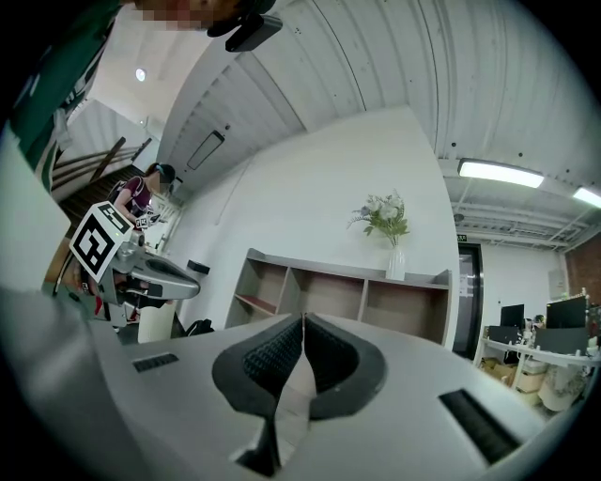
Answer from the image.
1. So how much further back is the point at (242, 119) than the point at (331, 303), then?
roughly 92 centimeters
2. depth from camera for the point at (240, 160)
roughly 219 centimeters
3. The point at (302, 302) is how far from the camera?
roughly 66 centimeters
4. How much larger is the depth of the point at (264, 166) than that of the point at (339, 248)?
roughly 84 centimeters
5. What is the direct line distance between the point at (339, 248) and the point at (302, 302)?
roughly 32 centimeters
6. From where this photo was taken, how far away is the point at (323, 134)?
roughly 122 centimeters
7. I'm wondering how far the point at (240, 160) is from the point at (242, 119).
roughly 77 centimeters
